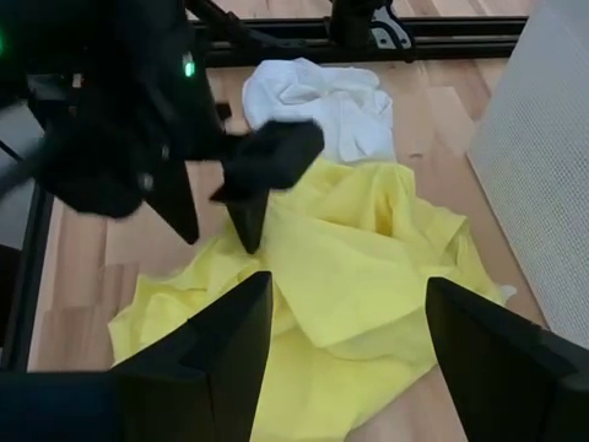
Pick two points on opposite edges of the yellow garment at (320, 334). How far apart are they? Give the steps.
True span ≈ 16.2 cm
Edges: (262, 246), (373, 413)
Apparent span = √((373 - 262)² + (413 - 246)²) = 201 px
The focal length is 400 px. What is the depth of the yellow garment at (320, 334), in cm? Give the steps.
Depth = focal length × true span / apparent span = 400 × 16.2 / 201 = 32.2 cm
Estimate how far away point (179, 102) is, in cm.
22.2
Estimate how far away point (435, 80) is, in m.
0.555
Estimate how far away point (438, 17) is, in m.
0.596
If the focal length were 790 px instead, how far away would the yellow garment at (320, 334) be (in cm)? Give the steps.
Depth = focal length × true span / apparent span = 790 × 16.2 / 201 = 63.7 cm
